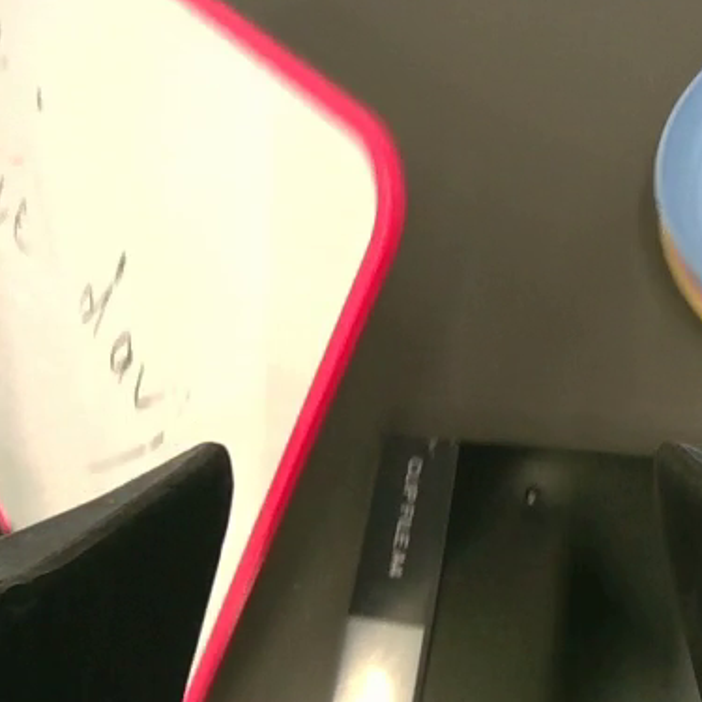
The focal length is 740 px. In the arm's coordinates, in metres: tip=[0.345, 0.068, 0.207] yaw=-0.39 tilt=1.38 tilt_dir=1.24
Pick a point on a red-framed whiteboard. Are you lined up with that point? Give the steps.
Red-framed whiteboard: at (143, 214)
Spot straight below the gripper: (570, 608)
Error right in the picture ≈ -0.120 m
Error up in the picture ≈ 0.113 m
Picture right, in the arm's axes = (cos(yaw), sin(yaw)) = (cos(-0.39), sin(-0.39)) = (0.925, -0.380)
Picture up, in the arm's axes = (-sin(yaw), cos(yaw)) = (0.380, 0.925)
Move = error right · picture right + error up · picture up = -0.120 · (0.925, -0.380) + 0.113 · (0.380, 0.925) = (-0.068, 0.150) m
Target = tip + move = (0.345, 0.068) + (-0.068, 0.150) = (0.277, 0.218) m
Distance to move = √((-0.068)² + 0.150²) = 0.165 m
Lined up (within 0.02 m)? 0.165 ≥ 0.02, so no
